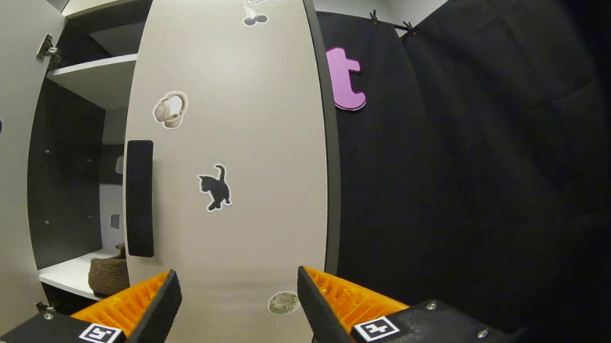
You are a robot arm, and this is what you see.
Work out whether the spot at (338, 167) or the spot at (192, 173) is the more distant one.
The spot at (338, 167).
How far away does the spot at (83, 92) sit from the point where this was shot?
~13.5 in.
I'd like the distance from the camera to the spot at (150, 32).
~10.0 in.
